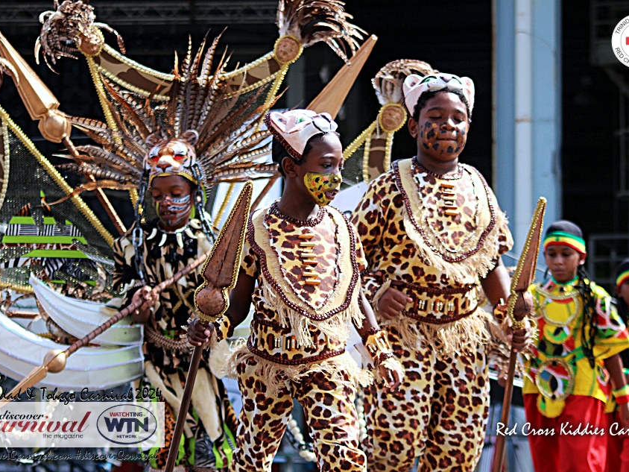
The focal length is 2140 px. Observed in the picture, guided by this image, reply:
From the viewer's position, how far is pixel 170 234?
11.7 meters

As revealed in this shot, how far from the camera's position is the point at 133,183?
12.6 meters

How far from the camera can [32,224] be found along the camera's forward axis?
13186mm

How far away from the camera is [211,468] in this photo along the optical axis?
11713mm

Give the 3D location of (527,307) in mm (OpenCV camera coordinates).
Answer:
(949, 319, 9559)

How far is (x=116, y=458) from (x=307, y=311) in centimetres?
382

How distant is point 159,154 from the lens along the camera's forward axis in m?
11.8

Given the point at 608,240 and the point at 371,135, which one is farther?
the point at 608,240

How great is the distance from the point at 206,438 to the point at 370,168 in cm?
286

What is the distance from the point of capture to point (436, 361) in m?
9.58

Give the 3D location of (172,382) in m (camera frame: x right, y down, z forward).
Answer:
(-0.77, 0.80, 11.66)

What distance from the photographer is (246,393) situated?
9.17m

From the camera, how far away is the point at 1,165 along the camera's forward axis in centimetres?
1323

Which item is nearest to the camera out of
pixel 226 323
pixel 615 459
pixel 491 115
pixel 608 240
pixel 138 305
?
pixel 226 323

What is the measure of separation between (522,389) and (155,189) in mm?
2962

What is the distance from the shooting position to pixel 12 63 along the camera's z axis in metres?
12.9

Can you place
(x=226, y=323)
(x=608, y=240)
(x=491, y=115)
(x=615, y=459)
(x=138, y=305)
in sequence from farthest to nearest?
1. (x=608, y=240)
2. (x=491, y=115)
3. (x=615, y=459)
4. (x=138, y=305)
5. (x=226, y=323)

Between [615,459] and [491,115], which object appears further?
[491,115]

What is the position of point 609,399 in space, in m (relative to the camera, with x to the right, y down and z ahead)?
(1.81, 1.00, 13.09)

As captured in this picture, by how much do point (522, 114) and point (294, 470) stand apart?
3748mm

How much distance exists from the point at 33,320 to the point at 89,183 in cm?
104

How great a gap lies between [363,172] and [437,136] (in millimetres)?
4250
